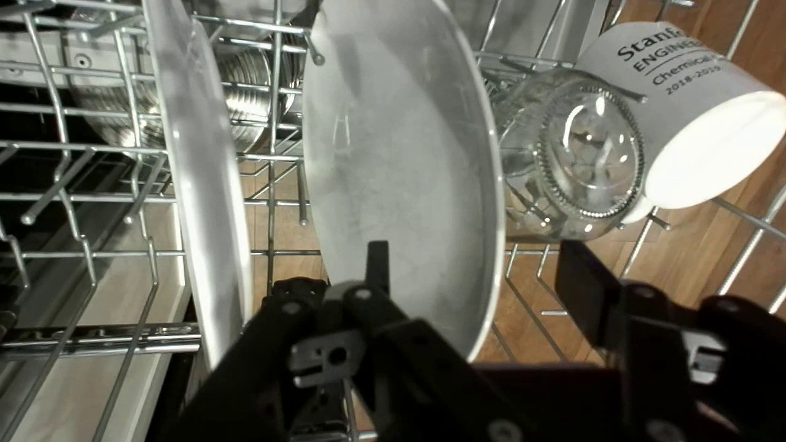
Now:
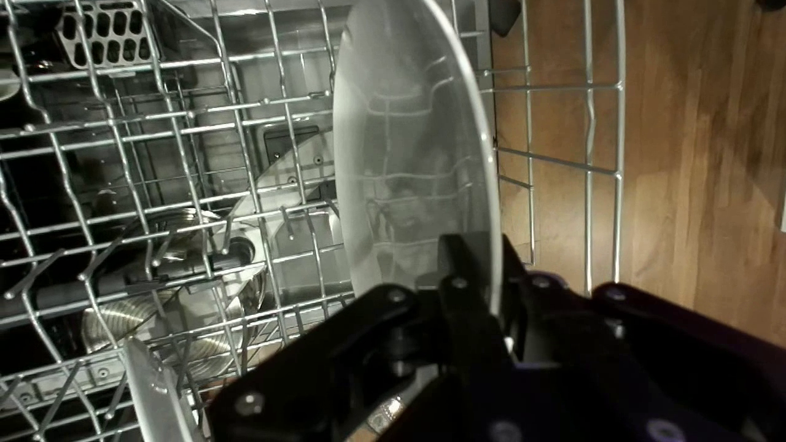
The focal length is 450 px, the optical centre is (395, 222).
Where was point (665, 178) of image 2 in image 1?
hidden
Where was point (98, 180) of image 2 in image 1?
out of view
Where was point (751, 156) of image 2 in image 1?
out of view
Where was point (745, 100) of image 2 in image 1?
out of view
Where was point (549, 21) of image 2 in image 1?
out of view
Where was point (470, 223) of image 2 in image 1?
moved
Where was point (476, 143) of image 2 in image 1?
moved
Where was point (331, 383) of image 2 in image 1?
on the gripper
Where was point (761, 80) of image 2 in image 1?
out of view
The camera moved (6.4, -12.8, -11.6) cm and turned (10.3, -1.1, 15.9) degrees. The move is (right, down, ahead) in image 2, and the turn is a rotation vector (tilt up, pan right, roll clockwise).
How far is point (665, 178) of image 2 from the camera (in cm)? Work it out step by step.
Same point in image 1: hidden, so can't triangulate
Depth by eye ≈ 125.5 cm
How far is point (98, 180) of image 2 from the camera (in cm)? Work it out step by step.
Same point in image 1: out of view, so can't triangulate
Depth by eye ≈ 69.3 cm
